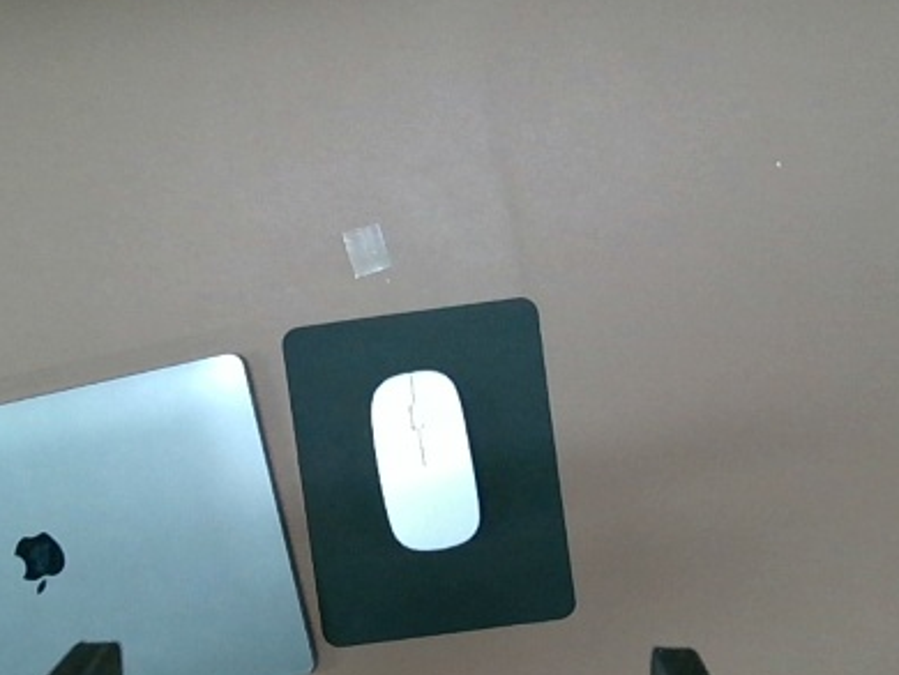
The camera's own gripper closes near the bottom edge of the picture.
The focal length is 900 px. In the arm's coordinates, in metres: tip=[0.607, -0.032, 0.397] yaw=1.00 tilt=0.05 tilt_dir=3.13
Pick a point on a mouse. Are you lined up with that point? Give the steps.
Mouse: at (420, 434)
Spot straight below the gripper: (445, 398)
Error right in the image ≈ -0.015 m
Error up in the image ≈ -0.021 m
Image right, in the arm's axes = (cos(yaw), sin(yaw)) = (cos(1.00), sin(1.00)) = (0.540, 0.841)
Image up, in the arm's axes = (-sin(yaw), cos(yaw)) = (-0.841, 0.540)
Move = error right * image right + error up * image up = -0.015 * (0.540, 0.841) + (-0.021) * (-0.841, 0.540) = (0.010, -0.024) m
Target = tip + move = (0.607, -0.032) + (0.010, -0.024) = (0.617, -0.056) m
Distance to move = sqrt(0.010^2 + (-0.024)^2) = 0.026 m
Lined up (within 0.02 m)? 0.026 >= 0.02, so no
